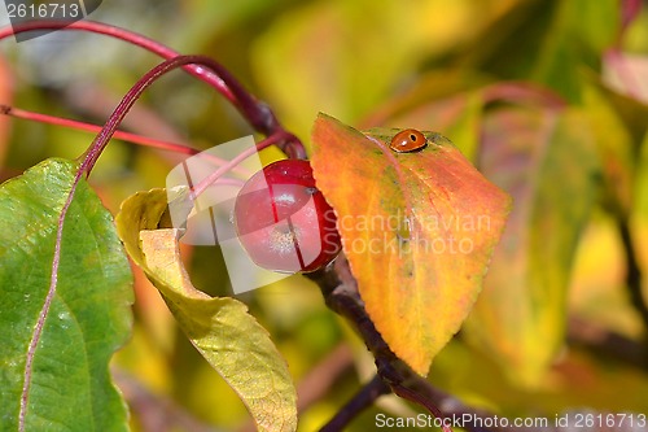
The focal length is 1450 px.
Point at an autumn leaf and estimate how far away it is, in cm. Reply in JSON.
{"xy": [534, 235], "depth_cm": 27.2}
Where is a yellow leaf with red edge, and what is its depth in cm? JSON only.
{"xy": [410, 231], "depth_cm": 16.8}
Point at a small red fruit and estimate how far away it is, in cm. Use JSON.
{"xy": [285, 219], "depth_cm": 18.0}
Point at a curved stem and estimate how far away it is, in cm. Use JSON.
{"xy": [235, 164], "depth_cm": 18.5}
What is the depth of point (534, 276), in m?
0.27
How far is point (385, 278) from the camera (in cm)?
16.4
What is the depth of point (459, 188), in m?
0.17
